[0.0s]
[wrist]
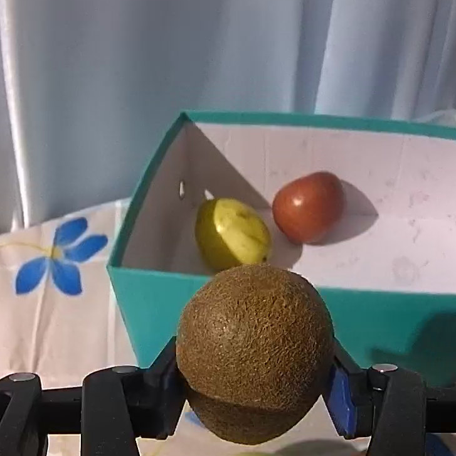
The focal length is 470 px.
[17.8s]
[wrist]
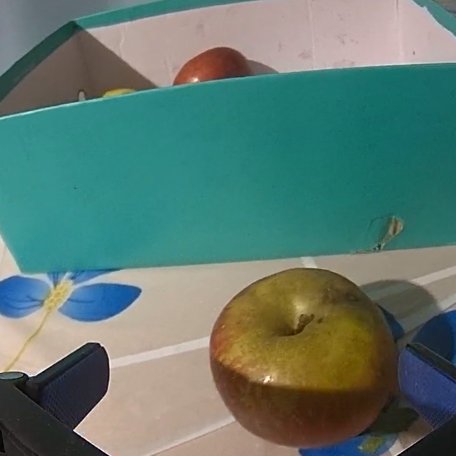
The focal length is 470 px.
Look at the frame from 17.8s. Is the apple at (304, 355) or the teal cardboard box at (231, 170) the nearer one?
the apple

